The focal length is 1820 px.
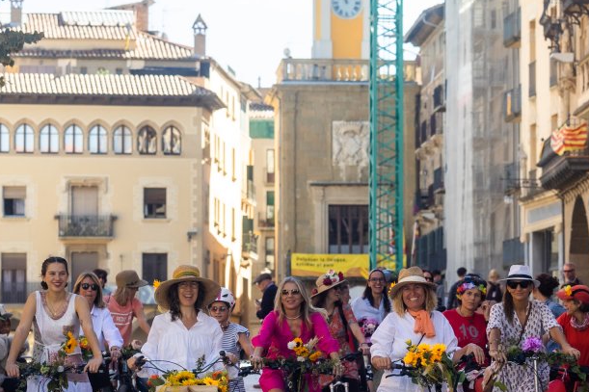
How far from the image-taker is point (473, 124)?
68.5 m

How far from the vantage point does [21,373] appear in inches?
470

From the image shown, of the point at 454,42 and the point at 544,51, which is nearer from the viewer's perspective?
the point at 544,51

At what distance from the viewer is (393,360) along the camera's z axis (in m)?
11.0

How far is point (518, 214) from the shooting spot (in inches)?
2495

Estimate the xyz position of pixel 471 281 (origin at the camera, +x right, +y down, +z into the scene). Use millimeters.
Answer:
(1299, 628, 13261)

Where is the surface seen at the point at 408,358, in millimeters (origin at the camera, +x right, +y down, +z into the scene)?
(681, 975, 10832)

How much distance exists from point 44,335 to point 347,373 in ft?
14.3

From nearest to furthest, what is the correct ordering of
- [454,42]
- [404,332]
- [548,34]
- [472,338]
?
[404,332], [472,338], [548,34], [454,42]

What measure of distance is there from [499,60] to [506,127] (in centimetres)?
276

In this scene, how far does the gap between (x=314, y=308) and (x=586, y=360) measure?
6.87 ft

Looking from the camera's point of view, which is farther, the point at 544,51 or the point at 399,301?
the point at 544,51

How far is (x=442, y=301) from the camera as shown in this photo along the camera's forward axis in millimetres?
44541

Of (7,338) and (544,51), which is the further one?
(544,51)

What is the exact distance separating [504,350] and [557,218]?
4255cm

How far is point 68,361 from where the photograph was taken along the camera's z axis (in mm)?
12040

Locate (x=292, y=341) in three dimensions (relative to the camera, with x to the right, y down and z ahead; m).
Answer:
(-0.01, 1.06, 13.22)

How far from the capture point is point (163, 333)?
11383 millimetres

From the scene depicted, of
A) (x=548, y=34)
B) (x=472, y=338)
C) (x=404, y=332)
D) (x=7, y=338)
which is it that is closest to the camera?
(x=404, y=332)

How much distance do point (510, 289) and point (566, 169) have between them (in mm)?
34678

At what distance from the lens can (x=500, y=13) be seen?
223ft

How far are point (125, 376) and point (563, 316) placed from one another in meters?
4.25

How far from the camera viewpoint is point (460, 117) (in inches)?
2833
